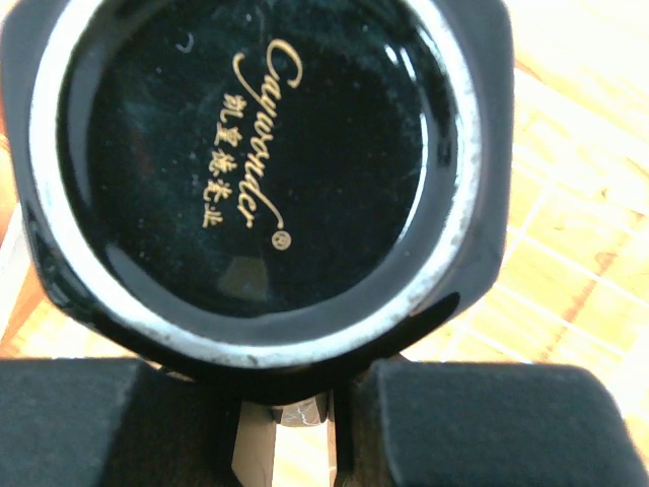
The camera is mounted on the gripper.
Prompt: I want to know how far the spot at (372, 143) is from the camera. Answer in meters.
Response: Around 0.069 meters.

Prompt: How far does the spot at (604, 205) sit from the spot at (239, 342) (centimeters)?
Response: Around 24.2 centimeters.

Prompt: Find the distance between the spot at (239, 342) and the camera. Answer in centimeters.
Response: Around 6.5 centimeters.

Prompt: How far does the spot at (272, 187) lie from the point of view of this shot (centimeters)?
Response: Around 6.9 centimeters.

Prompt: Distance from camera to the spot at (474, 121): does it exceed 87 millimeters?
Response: No.

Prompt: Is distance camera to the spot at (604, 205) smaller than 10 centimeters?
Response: No.

